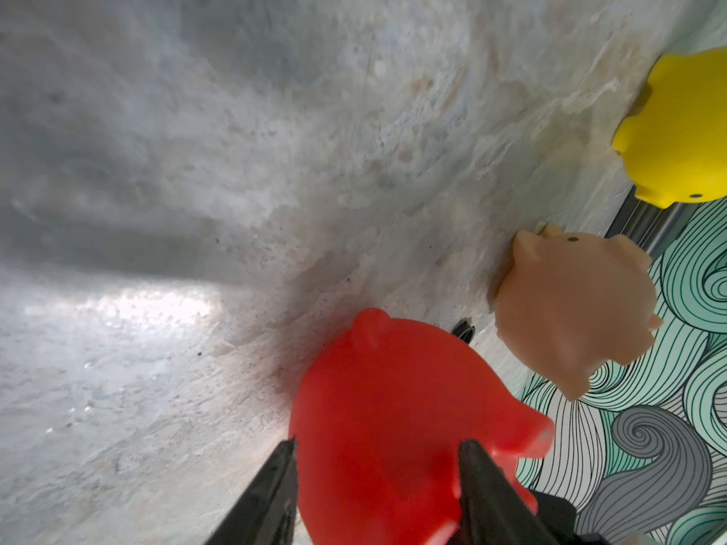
<question>Need to know how much deeper the surface at (x=318, y=344) is than the surface at (x=474, y=374). I need it in inches. Just the number.</question>
<answer>1.4</answer>
<question>Do you think the surface at (x=439, y=183) or the surface at (x=329, y=230) is closer to the camera?</question>
<answer>surface at (x=329, y=230)</answer>
<question>Find the depth of the surface at (x=626, y=62). I need it in inches. Just the number.</question>
<answer>8.7</answer>
<question>distance camera the surface at (x=385, y=75)
I need it in inches. Just the number.</question>
<answer>4.3</answer>
<question>the camera and the surface at (x=453, y=259) more than 4 inches apart?</question>
<answer>yes</answer>
<question>Let me check the distance from the surface at (x=453, y=259) to the surface at (x=385, y=75). I need it in inches. Just the number.</question>
<answer>4.7</answer>
<question>What distance separates the surface at (x=318, y=344) from the surface at (x=474, y=374)? I need it in inches. Just the number.</question>
<answer>3.0</answer>
